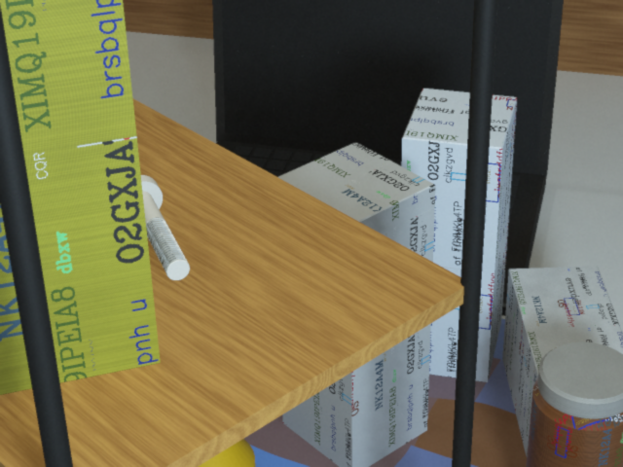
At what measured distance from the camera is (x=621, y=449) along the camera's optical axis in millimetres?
800

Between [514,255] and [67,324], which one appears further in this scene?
[514,255]

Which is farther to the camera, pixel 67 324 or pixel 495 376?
pixel 495 376

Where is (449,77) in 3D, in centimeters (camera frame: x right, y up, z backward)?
(12.1, 13.7, -117.9)

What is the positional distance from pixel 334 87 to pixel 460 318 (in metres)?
0.579

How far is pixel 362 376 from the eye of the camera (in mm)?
855

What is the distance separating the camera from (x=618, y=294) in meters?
1.065

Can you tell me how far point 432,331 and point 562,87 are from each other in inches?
19.33

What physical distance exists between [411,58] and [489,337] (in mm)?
324

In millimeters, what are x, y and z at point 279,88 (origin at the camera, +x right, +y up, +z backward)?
(-29, 132, -1224)

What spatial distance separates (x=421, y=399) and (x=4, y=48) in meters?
0.555

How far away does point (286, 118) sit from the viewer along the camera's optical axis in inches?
48.66

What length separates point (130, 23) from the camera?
1497 mm

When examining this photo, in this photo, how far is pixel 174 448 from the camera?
0.557m

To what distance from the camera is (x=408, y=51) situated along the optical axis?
46.37 inches

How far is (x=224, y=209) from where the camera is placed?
0.713m

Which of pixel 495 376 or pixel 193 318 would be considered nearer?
pixel 193 318
